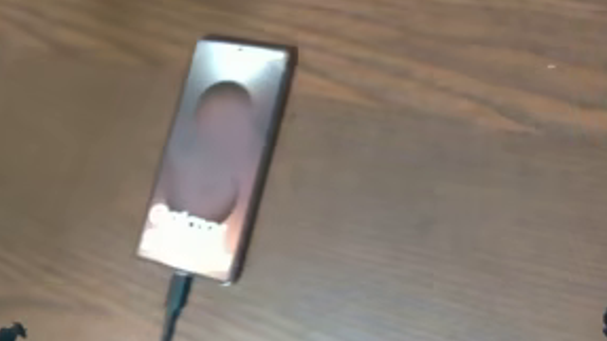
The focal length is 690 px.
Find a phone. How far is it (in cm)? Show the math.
Position in the image: (235, 92)
Edges: (185, 272), (248, 43)
Apparent size = √((248 − 185)² + (272 − 43)²) = 238 px
Real size ≈ 16.2 cm
Depth = focal length × real size ÷ apparent size = 690 × 16.2 ÷ 238 = 47.0 cm
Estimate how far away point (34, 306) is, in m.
0.496
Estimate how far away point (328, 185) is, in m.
0.450
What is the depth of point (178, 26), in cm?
51.7
